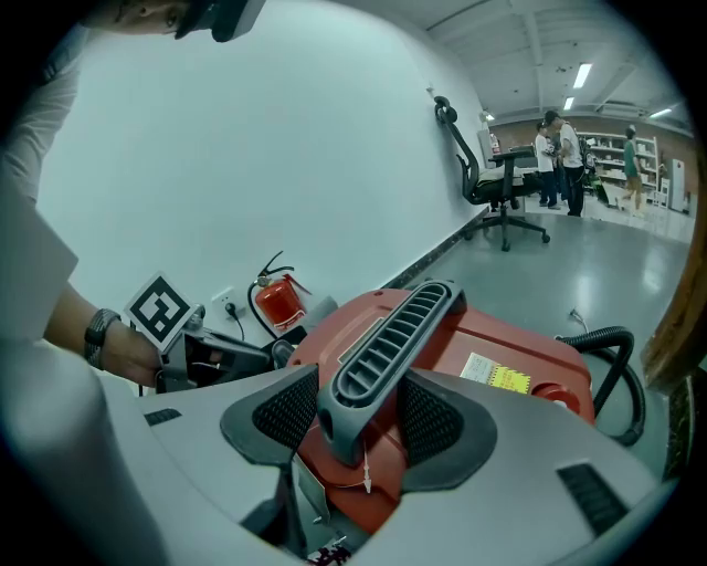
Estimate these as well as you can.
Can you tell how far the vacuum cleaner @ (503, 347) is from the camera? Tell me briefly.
The estimated depth of the vacuum cleaner @ (503, 347) from the camera is 9.2 centimeters.
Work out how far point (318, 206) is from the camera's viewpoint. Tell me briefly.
The estimated depth of point (318, 206) from the camera is 61.5 centimeters.
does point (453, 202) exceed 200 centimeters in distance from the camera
nope
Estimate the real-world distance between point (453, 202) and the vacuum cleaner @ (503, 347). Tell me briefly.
The 3D distance between point (453, 202) and the vacuum cleaner @ (503, 347) comes to 143.7 centimeters.
